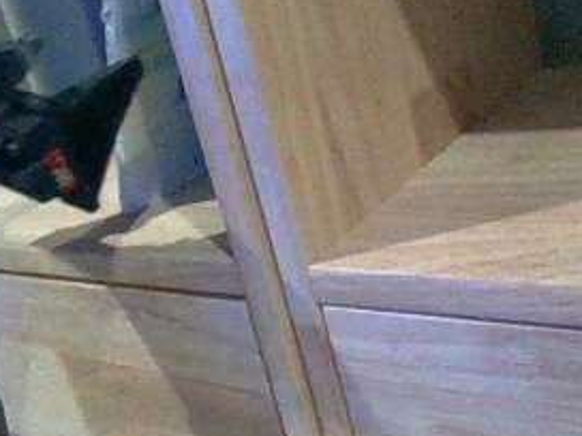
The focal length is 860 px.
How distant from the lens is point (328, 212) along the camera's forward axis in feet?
1.294

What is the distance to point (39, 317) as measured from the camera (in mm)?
527

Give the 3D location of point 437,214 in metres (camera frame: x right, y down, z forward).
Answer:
(0.069, -0.001, 0.403)

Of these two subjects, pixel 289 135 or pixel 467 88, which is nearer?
pixel 289 135

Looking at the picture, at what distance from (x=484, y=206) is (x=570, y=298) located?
9.5 centimetres

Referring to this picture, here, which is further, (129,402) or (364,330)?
(129,402)

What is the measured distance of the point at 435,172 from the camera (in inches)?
18.01

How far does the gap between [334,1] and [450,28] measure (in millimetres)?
124

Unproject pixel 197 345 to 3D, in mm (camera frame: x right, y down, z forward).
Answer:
(-49, 67, 449)

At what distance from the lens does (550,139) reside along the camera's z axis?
18.24 inches

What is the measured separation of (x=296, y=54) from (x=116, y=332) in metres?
0.204

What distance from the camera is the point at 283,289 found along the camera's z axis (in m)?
0.395

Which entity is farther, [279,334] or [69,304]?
[69,304]

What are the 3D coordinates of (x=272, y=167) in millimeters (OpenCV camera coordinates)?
(-8, -22, 370)

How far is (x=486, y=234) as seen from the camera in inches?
14.55

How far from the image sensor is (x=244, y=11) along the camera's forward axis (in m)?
0.347

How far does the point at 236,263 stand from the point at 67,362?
0.186 meters

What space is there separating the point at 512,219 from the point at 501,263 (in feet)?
0.144

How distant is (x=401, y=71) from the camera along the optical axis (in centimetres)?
45.2

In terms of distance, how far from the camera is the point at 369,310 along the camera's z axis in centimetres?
37.1

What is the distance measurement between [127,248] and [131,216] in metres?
0.050
